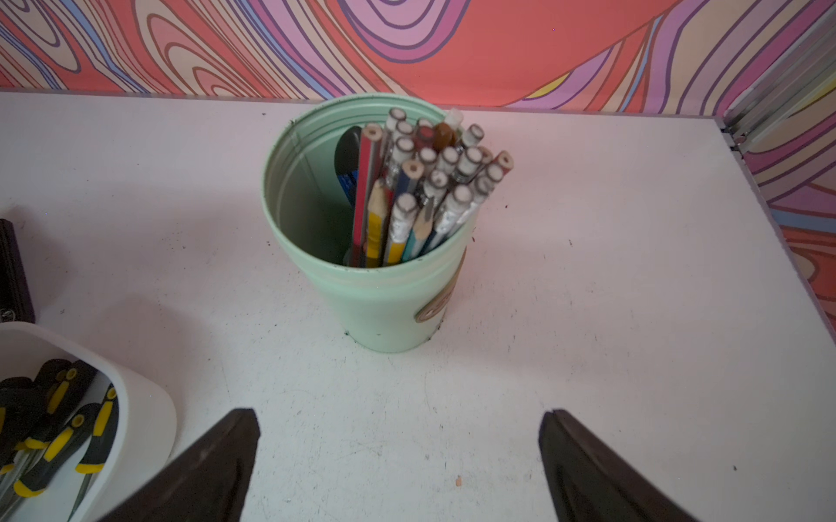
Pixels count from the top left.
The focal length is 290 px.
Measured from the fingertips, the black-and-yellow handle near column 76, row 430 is 298 millimeters away.
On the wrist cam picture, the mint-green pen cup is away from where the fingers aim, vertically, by 5 millimeters up.
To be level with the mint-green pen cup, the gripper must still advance 60 millimeters.
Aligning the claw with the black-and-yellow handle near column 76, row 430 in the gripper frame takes 258 millimeters left and 125 millimeters down.
